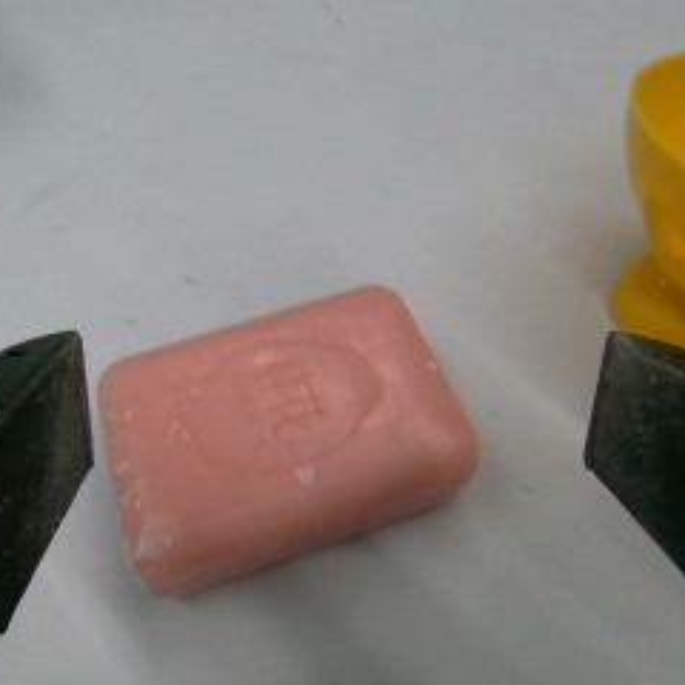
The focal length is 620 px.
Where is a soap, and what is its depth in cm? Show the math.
Location: (283, 429)
Endpoints: (116, 492), (443, 374)
Size in the image = sqrt((443 - 116)^2 + (492 - 374)^2) = 348 px
Actual size: about 7.4 cm
Depth = focal length * actual size / size in the image = 620 * 7.4 / 348 = 13.2 cm
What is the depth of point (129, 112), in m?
0.243
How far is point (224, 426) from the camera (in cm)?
13.3
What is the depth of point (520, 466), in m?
0.153
